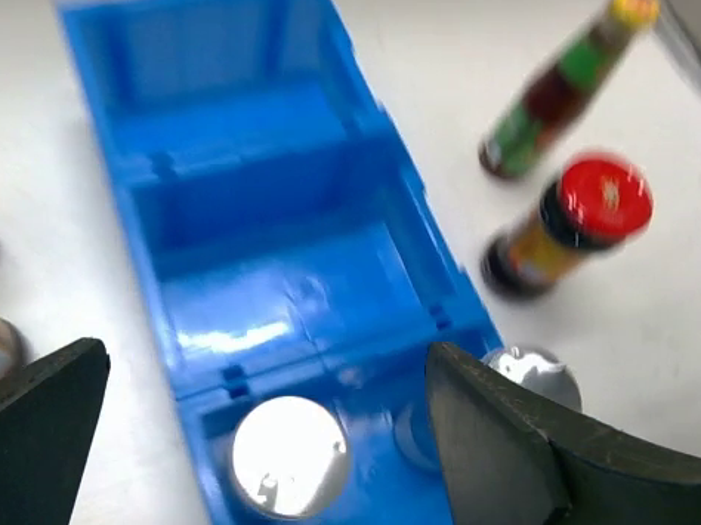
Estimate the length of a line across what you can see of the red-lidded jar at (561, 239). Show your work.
Actual size ≈ 13.7 cm
Edge pixels: (507, 294), (634, 167)
Size in pixels = √((634 − 507)² + (294 − 167)²) = 180 px
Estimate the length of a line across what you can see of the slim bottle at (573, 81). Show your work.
Actual size ≈ 4.1 cm
Edge pixels: (552, 63), (593, 98)
Size in pixels = √((593 − 552)² + (98 − 63)²) = 54 px
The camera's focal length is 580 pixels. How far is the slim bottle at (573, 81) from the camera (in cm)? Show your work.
Distance from the camera = focal length × actual size ÷ size in pixels = 580 × 4.1 ÷ 54 = 44.0 cm
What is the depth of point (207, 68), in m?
0.515
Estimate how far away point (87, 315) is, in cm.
44.8
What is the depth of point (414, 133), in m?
0.556
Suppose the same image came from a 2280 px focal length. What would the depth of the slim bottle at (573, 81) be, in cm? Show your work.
Distance from the camera = focal length × actual size ÷ size in pixels = 2280 × 4.1 ÷ 54 = 173.1 cm
